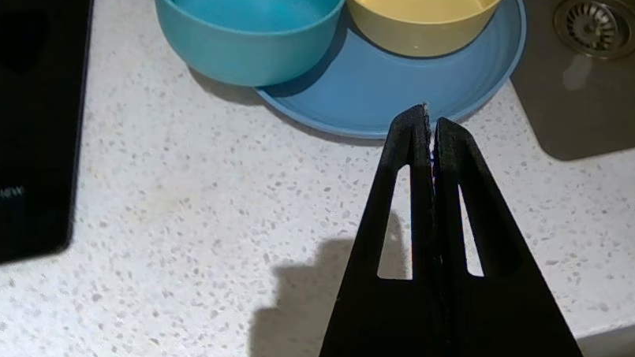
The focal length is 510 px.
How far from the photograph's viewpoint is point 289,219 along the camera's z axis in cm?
31.3

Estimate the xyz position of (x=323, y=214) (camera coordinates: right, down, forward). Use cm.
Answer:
(0.5, 2.1, 31.2)

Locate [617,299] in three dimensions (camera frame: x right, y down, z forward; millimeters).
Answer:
(164, 66, 267)

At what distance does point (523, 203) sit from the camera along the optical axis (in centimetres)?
30.0

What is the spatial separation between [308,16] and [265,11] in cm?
3.0

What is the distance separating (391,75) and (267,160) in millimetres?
102

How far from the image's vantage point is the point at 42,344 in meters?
0.290

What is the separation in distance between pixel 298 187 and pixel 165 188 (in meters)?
0.083

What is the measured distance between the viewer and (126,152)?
1.143 feet

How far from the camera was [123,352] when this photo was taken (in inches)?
11.19

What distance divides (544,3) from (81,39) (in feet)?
1.895

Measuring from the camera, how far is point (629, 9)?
65.0 cm

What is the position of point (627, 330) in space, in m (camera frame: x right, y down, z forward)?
(0.169, 0.083, 0.266)

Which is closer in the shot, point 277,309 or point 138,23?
point 277,309

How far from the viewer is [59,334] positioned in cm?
29.2

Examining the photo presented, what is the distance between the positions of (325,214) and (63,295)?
0.149m

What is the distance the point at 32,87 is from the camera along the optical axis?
0.369 m

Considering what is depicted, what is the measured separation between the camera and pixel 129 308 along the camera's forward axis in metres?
0.296

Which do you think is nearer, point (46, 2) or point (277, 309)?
point (277, 309)

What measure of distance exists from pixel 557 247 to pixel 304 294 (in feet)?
0.481
